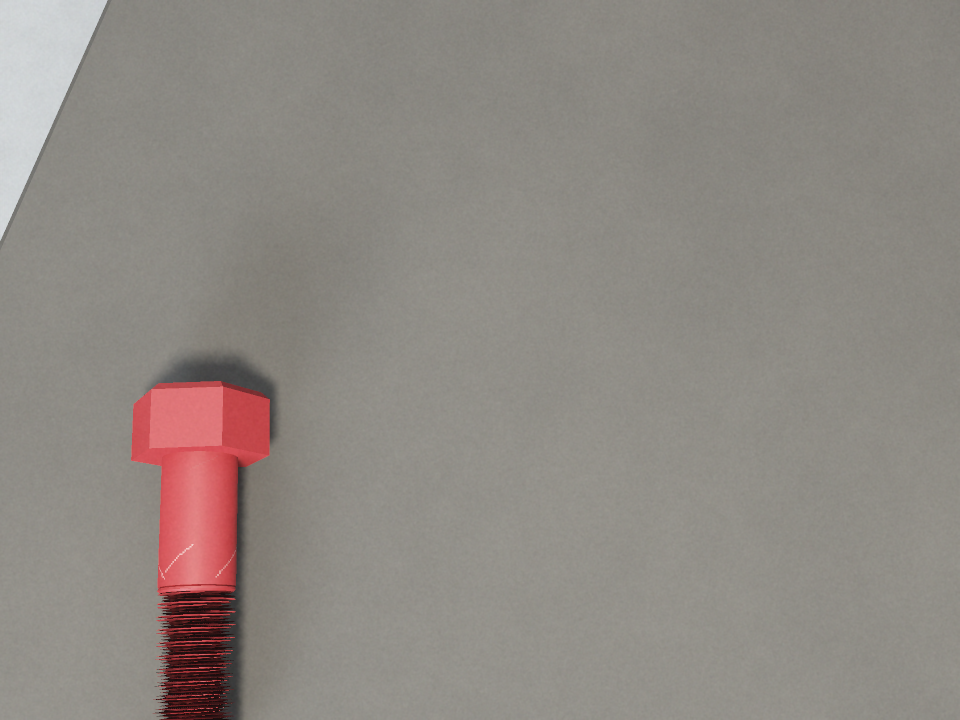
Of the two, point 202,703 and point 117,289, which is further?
point 117,289

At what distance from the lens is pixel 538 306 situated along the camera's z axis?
261 mm

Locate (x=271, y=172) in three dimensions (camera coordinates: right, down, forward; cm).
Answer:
(-4.9, -4.4, 26.9)

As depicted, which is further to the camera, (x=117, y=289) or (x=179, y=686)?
(x=117, y=289)

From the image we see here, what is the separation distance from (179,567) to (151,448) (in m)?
0.024

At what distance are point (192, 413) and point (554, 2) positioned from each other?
13.5cm

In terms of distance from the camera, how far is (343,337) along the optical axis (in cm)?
25.9

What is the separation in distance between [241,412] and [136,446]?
0.023 metres

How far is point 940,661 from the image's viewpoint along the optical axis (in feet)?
0.789

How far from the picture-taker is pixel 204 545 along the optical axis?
0.227 m

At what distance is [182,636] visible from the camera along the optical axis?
225 millimetres

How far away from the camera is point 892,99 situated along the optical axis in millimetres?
274

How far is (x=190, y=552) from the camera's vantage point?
0.226 m

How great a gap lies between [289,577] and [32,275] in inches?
3.63

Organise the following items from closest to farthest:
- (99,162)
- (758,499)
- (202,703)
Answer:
(202,703)
(758,499)
(99,162)

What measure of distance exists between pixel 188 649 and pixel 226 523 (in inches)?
1.00

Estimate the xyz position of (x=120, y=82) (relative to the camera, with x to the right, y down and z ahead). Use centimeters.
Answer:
(-8.7, -6.7, 27.5)

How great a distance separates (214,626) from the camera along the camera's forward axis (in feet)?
0.746

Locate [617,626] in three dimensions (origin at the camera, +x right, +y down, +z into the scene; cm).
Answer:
(2.9, 5.7, 24.2)

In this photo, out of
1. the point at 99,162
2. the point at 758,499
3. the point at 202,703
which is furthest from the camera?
the point at 99,162

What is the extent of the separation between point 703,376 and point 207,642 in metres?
0.120

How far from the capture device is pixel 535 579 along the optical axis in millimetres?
245
